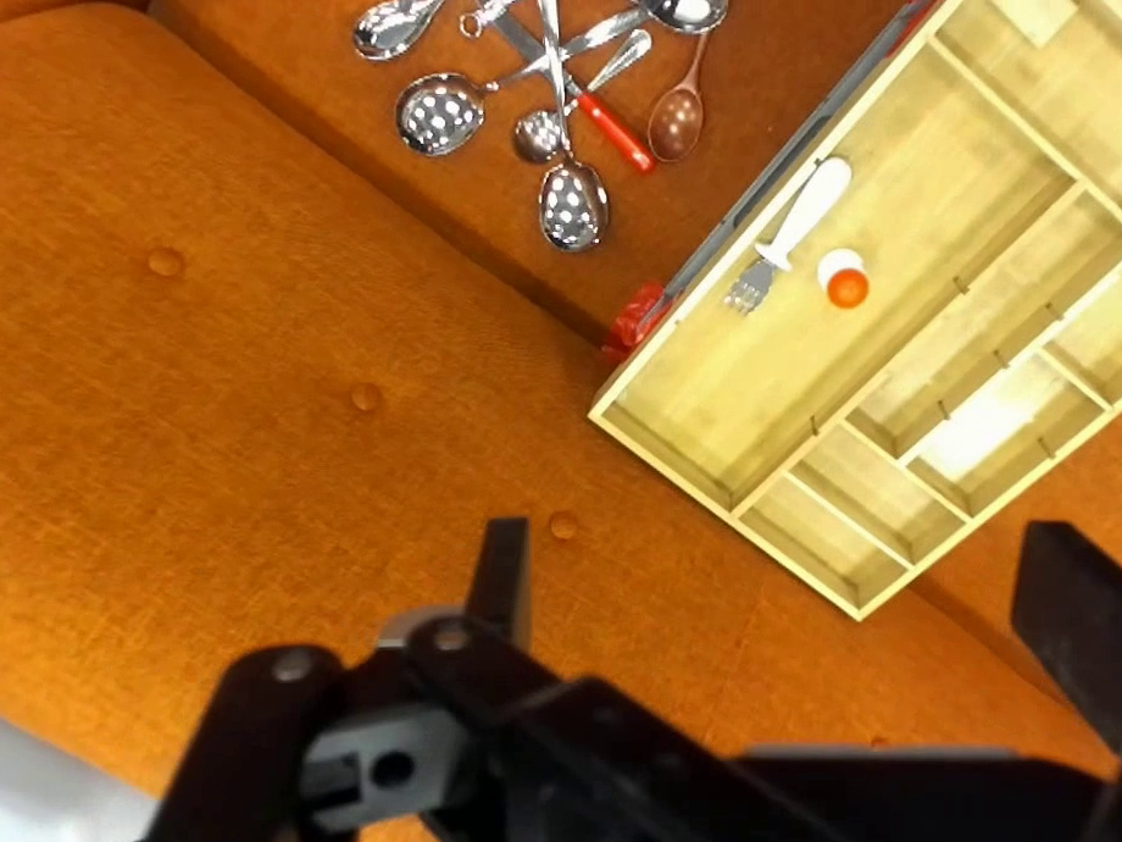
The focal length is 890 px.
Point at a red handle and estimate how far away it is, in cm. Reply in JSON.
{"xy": [615, 129], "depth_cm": 77.4}
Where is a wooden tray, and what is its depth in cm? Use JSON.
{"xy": [1076, 215], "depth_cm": 63.3}
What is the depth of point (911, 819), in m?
0.087
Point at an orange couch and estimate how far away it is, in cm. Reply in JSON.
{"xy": [207, 370], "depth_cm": 63.2}
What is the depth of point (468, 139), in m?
0.805
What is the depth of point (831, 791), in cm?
9.1
